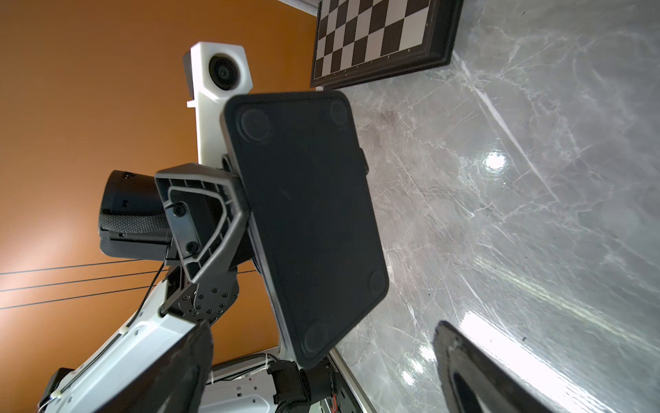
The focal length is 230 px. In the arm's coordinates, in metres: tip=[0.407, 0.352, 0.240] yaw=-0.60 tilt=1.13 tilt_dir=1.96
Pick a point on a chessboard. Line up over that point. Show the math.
Chessboard: pixel (379, 39)
Spot straight below the gripper: (543, 271)
Gap right in the picture ≈ -0.152 m
Gap up in the picture ≈ 0.279 m
Picture right, in the arm's axes = (cos(yaw), sin(yaw)) = (cos(-0.60), sin(-0.60)) = (0.825, -0.565)
Picture up, in the arm's axes = (-sin(yaw), cos(yaw)) = (0.565, 0.825)
Move = gap right · picture right + gap up · picture up = -0.152 · (0.825, -0.565) + 0.279 · (0.565, 0.825) = (0.032, 0.316) m
Target = tip + move = (0.407, 0.352) + (0.032, 0.316) = (0.439, 0.668) m
Length of the move = √(0.032² + 0.316²) = 0.318 m
Already lined up (within 0.02 m)? 0.318 ≥ 0.02, so no
